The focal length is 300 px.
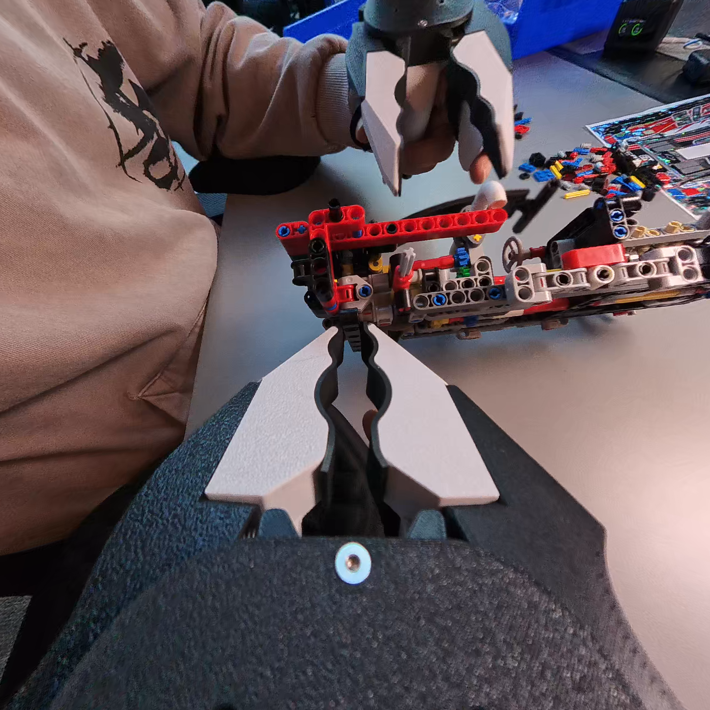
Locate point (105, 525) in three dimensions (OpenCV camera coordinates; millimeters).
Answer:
(-137, 94, 164)

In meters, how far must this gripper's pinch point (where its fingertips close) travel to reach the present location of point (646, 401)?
0.18

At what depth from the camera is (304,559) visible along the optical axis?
5.0 centimetres

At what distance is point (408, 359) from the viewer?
0.352 feet

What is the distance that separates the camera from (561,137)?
14.49 inches

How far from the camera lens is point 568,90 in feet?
1.44

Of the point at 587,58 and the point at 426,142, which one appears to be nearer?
the point at 426,142

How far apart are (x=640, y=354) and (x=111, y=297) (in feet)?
1.15

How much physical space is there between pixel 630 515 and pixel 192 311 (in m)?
0.32

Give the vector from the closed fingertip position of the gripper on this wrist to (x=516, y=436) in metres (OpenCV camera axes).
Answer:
(0.097, 0.063, 0.027)

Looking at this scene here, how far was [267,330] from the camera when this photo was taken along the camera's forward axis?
25.6cm

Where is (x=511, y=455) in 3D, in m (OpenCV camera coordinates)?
(0.038, 0.024, 0.073)

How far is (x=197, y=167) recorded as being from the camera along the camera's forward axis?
0.42 m

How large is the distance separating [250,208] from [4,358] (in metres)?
0.30

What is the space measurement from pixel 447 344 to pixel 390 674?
20.2 cm

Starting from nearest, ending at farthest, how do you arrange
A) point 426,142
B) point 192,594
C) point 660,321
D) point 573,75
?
point 192,594
point 660,321
point 426,142
point 573,75

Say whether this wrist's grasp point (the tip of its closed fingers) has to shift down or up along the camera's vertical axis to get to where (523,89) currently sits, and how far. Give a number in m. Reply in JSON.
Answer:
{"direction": "up", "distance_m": 0.400}

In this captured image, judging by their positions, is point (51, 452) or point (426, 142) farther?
point (426, 142)

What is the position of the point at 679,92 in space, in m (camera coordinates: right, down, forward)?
(0.427, -0.345, 0.391)

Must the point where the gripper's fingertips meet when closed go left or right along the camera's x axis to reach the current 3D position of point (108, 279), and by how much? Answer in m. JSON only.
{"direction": "left", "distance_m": 0.163}

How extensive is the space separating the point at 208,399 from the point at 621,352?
0.29 meters

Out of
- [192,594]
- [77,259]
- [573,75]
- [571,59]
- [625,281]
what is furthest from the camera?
[571,59]

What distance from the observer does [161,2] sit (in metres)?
0.29

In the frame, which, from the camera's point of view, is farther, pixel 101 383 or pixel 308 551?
pixel 101 383

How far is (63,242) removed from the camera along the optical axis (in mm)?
174

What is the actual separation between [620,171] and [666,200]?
0.06m

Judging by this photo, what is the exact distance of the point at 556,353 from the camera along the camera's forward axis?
20.7 cm
